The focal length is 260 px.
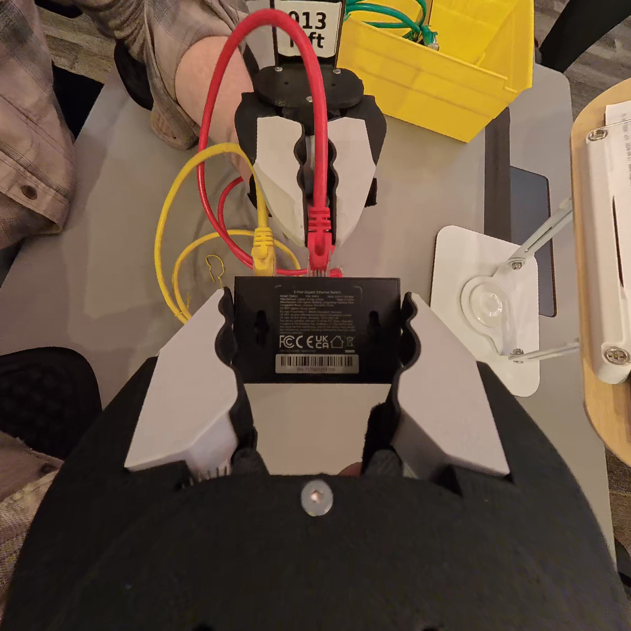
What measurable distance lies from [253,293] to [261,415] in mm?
210

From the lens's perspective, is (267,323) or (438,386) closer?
(438,386)

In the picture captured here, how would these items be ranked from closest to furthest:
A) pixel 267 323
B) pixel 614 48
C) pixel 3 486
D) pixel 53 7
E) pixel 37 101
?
pixel 267 323, pixel 3 486, pixel 37 101, pixel 53 7, pixel 614 48

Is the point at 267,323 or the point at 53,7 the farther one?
the point at 53,7

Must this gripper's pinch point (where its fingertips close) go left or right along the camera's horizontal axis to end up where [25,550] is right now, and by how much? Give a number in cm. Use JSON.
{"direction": "left", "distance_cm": 5.1}

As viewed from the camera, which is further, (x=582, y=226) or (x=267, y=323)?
(x=582, y=226)

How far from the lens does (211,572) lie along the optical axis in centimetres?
4.1

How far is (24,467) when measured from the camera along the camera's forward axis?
191mm

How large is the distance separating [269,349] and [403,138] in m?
0.451

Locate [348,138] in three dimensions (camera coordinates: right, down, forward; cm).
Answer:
(2.0, -10.4, 15.5)

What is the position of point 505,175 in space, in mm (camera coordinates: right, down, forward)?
(317, -234, 442)

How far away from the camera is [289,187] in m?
0.132

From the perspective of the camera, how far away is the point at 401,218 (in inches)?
15.27

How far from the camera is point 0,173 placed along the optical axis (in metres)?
0.234

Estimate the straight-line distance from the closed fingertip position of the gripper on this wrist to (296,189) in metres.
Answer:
0.053

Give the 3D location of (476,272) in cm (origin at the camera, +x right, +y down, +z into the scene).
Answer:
(23.4, -6.2, 38.5)

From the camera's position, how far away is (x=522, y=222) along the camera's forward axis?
0.425 m

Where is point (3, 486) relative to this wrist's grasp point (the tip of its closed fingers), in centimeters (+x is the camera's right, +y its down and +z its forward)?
(-20.5, 12.7, 2.1)

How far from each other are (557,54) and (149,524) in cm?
134.3

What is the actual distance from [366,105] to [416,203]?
0.258 metres

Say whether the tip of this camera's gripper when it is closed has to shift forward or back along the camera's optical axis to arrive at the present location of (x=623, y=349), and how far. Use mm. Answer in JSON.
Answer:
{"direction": "forward", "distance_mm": 23}

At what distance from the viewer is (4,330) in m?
0.275

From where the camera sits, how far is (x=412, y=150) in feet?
1.382

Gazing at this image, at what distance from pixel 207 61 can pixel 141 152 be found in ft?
0.496

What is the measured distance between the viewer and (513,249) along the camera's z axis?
0.405 meters

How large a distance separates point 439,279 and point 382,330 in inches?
11.30

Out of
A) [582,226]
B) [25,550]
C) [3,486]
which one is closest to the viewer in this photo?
[25,550]
